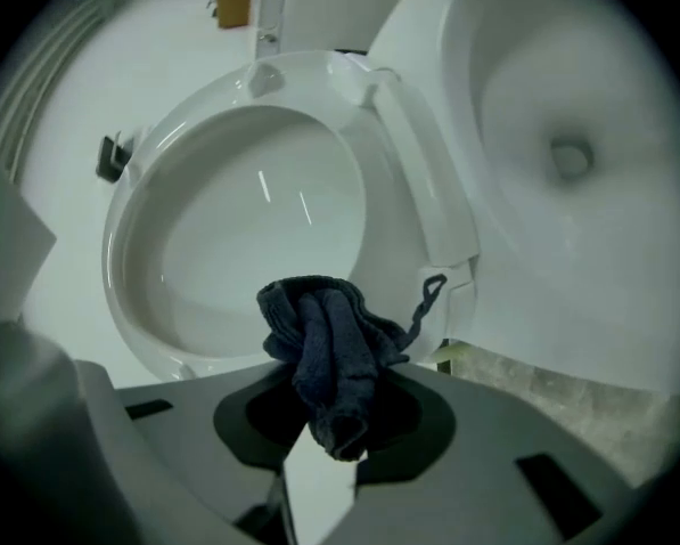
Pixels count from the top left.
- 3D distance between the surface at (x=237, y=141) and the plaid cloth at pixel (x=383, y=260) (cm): not in this picture
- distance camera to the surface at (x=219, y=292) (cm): 15.9
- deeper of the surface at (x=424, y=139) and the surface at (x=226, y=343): surface at (x=226, y=343)
